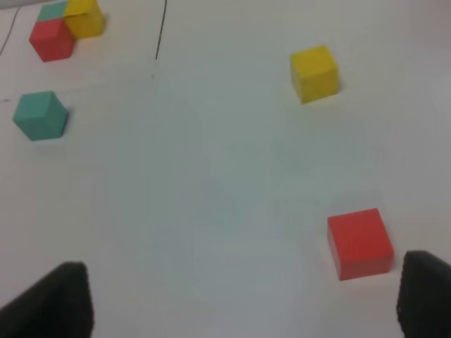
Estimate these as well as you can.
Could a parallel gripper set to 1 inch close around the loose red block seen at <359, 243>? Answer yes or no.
No

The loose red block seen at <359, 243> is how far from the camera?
Approx. 30.8 centimeters

